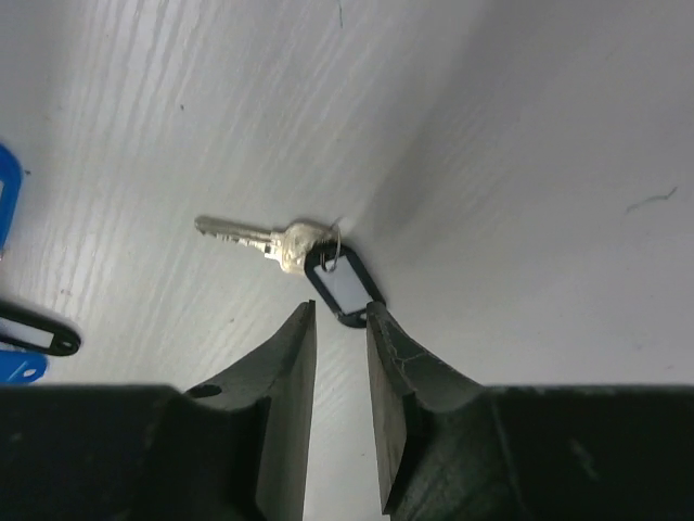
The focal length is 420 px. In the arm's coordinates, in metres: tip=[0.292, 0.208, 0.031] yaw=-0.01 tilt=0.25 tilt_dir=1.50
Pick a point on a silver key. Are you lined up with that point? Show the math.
Silver key: at (287, 246)
Spot straight below the gripper: (340, 269)
Error right in the image: about -0.021 m
Error up in the image: about 0.010 m
Image right, in the arm's axes = (cos(yaw), sin(yaw)) = (cos(-0.01), sin(-0.01)) = (1.000, -0.010)
Image up, in the arm's axes = (-sin(yaw), cos(yaw)) = (0.010, 1.000)
Move = error right * image right + error up * image up = -0.021 * (1.000, -0.010) + 0.010 * (0.010, 1.000) = (-0.021, 0.010) m
New position = tip + move = (0.292, 0.208) + (-0.021, 0.010) = (0.271, 0.218) m
Distance to move = sqrt((-0.021)^2 + 0.010^2) = 0.023 m
Lined up (within 0.02 m)? 0.023 >= 0.02, so no
